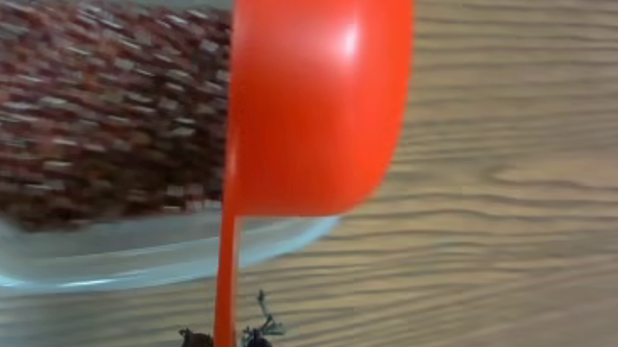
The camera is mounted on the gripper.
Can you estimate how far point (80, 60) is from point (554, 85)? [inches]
11.4 inches
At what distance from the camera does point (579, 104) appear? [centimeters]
37.6 centimeters
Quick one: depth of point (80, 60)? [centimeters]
20.3 centimeters
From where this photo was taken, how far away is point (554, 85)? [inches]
14.4 inches
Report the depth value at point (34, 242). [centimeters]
18.9 centimeters
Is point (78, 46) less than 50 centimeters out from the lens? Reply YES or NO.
YES
